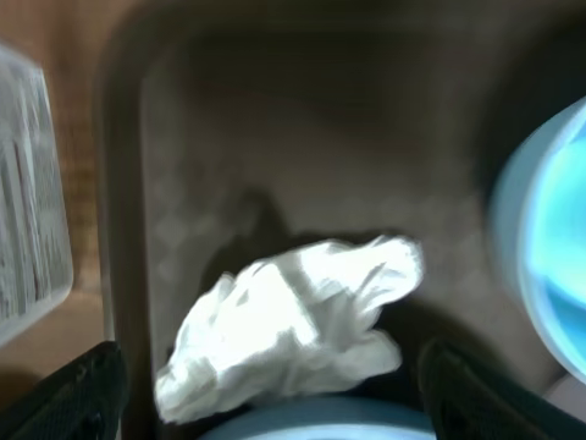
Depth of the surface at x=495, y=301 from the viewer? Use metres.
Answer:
0.182 metres.
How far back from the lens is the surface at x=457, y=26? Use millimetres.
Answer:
166 millimetres from the camera.
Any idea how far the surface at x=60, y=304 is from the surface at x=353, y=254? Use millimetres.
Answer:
Looks like 137 millimetres.
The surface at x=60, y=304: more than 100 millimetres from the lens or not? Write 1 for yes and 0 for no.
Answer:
1
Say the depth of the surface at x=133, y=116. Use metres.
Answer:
About 0.167 metres.
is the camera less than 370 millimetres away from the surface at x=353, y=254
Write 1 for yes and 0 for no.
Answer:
1
